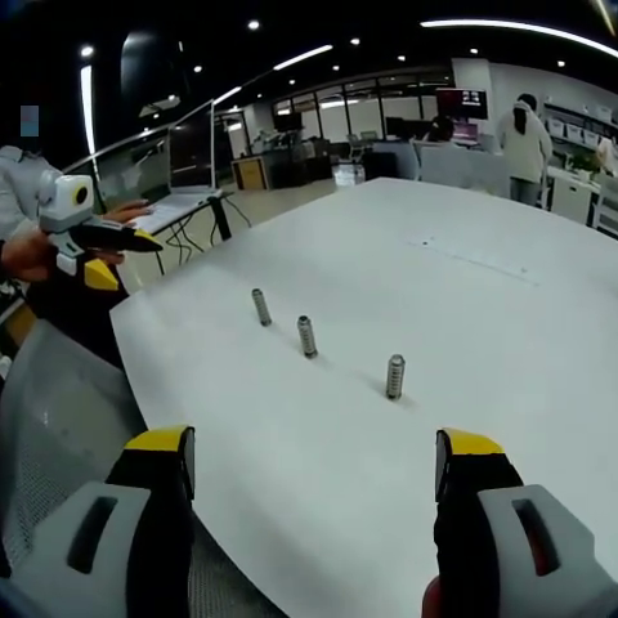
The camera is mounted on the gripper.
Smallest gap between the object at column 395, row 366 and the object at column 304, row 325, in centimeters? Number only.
9.8

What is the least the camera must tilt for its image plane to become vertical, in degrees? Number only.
36

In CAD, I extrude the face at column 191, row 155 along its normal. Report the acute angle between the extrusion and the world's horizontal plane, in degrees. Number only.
12

